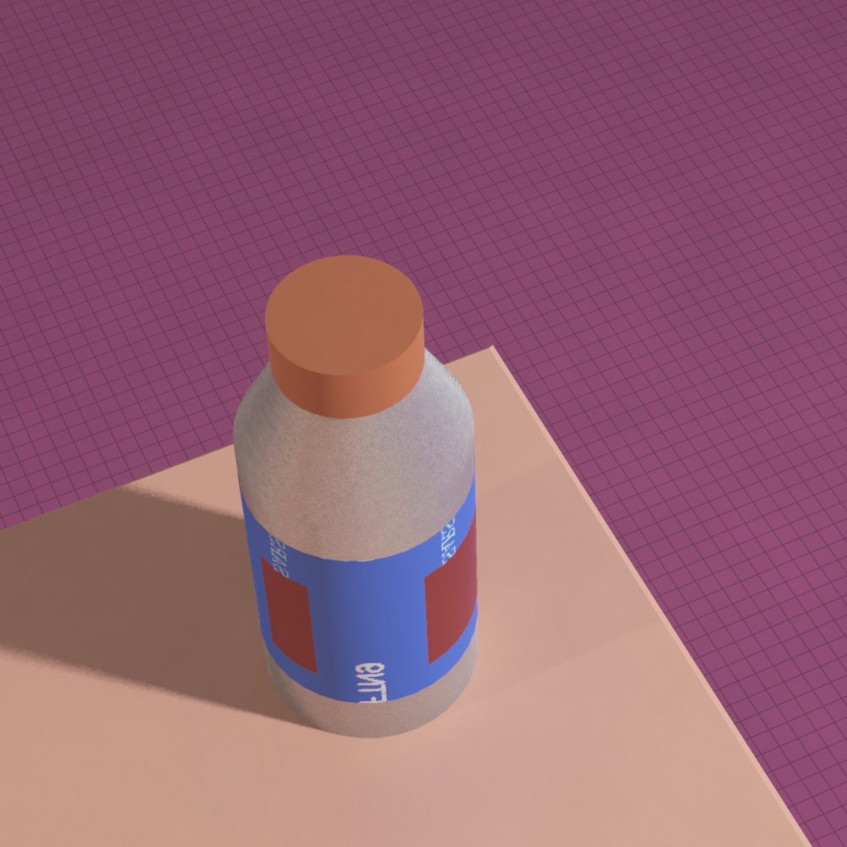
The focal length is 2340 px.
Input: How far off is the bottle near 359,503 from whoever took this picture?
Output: 45.4 centimeters.
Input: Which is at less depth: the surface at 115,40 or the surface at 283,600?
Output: The surface at 283,600.
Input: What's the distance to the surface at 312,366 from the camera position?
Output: 43.6 centimeters.
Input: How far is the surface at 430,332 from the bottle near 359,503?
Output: 113.5 centimeters.
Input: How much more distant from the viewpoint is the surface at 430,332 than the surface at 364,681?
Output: 108.6 centimeters.
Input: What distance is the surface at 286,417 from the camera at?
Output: 45.1 centimeters.
